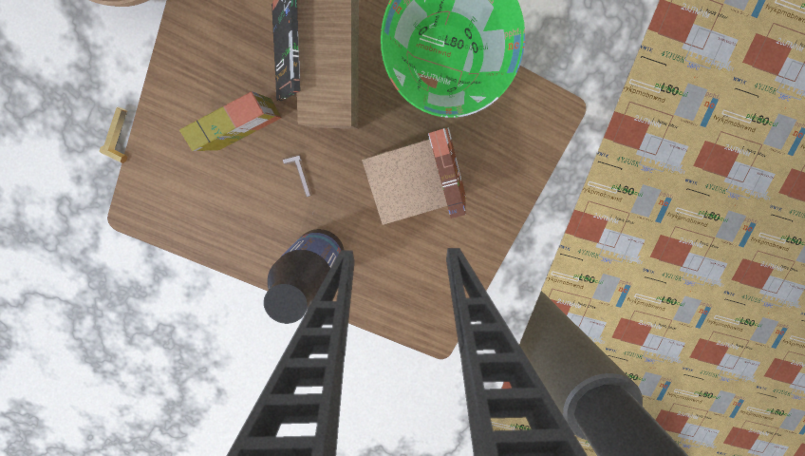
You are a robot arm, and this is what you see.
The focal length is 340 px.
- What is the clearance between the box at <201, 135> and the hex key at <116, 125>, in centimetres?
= 7.0
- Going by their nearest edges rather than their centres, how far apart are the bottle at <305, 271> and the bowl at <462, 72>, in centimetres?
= 13.9
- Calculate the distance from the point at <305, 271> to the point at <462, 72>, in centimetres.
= 21.7
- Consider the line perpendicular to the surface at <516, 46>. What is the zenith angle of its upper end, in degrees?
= 65
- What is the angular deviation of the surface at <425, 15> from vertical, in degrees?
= 29
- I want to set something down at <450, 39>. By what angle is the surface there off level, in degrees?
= 0
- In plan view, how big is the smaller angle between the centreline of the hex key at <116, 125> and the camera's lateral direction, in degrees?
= 62
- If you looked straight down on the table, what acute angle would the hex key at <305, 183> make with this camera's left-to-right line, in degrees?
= 76
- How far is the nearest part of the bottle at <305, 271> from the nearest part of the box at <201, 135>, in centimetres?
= 10.5
